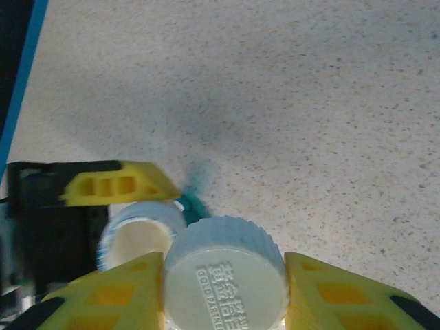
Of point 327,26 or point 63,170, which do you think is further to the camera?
point 327,26

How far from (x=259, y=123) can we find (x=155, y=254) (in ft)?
0.811

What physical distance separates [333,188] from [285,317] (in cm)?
21.4

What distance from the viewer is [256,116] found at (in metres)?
0.315

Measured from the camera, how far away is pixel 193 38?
366mm

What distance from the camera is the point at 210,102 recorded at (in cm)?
34.7

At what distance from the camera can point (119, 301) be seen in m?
0.072

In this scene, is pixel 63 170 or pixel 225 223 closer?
pixel 225 223

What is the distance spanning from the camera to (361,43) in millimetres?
264

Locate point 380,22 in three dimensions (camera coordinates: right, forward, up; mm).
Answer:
(154, 257, 140)

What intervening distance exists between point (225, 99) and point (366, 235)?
0.708ft

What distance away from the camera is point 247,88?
32.3 centimetres

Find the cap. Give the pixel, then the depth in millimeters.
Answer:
[225,275], 76 millimeters

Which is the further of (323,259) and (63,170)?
(323,259)

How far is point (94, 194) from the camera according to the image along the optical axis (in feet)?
0.522

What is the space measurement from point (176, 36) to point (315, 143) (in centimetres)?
25.0

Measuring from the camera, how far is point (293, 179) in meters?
0.291

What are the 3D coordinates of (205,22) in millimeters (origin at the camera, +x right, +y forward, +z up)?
(-21, 357, 193)
